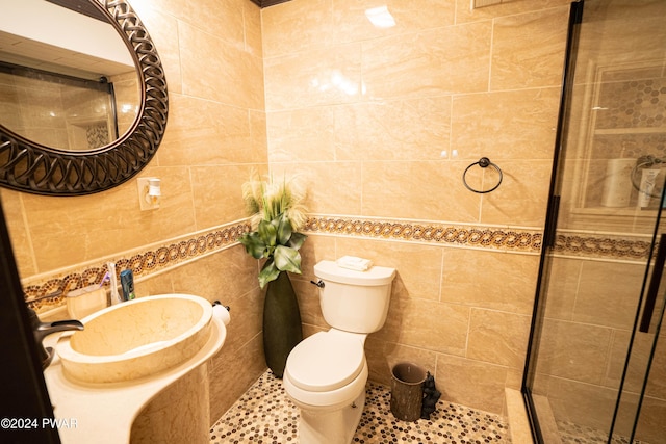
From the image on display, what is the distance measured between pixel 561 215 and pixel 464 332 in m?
0.77

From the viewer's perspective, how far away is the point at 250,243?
1.77 metres

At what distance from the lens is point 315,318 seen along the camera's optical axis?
207 cm

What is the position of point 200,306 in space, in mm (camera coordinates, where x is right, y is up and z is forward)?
(-464, -295, 1080)

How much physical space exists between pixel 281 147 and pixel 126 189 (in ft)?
3.13

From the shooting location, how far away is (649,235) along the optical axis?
938 mm

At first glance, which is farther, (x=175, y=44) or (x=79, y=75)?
(x=175, y=44)

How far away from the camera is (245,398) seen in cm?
188

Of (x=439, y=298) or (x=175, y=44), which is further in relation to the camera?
(x=439, y=298)

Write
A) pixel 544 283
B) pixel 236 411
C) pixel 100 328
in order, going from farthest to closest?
1. pixel 236 411
2. pixel 544 283
3. pixel 100 328

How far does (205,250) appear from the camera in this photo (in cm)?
160

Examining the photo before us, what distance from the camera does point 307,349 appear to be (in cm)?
155

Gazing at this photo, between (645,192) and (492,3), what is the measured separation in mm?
1012

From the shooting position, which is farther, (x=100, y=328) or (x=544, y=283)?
(x=544, y=283)

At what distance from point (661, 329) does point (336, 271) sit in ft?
4.12

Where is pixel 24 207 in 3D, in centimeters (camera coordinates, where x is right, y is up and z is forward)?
(-95, 4, 95)

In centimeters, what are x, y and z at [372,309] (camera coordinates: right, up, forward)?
(21, -47, 167)

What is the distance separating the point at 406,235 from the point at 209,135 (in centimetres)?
117

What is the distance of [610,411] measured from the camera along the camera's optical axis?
1.03 metres

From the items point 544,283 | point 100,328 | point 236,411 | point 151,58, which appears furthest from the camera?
point 236,411

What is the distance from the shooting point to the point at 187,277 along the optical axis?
1.50 meters

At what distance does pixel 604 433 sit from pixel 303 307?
154 centimetres

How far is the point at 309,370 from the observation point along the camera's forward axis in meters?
1.39
